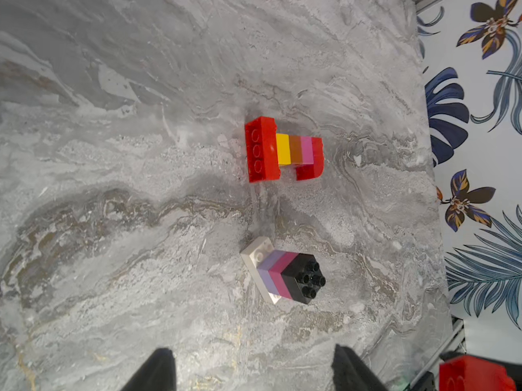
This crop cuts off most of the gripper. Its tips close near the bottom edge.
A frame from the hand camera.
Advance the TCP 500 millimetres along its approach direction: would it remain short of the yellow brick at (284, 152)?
no
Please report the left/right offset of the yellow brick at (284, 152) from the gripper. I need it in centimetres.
right 3 centimetres
